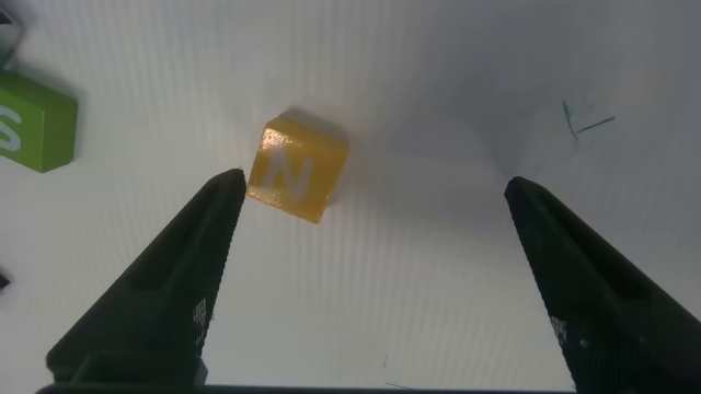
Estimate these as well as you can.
Q1. Is pixel (362,343) located more distant from the camera compared to pixel (602,58)?
A) Yes
B) No
A1. A)

Q2. How far is pixel (129,152) away from pixel (151,180)?
A) 14 mm
B) 75 mm
C) 24 mm
D) 43 mm
A2. A)

Q3. Pixel (359,280) to pixel (381,72), how far?
A) 182 mm
B) 782 mm
C) 378 mm
D) 88 mm
A3. D)

Q4. is the camera less than 220 mm away from pixel (381,72)
A) Yes
B) No
A4. A)

Q5. Estimate the distance that separates pixel (362,343) and pixel (496,69).
A) 203 mm
B) 88 mm
C) 58 mm
D) 134 mm
A5. D)

Q6. Need to know the nearer one: pixel (496,69) or pixel (151,180).
A) pixel (151,180)
B) pixel (496,69)
A6. B)

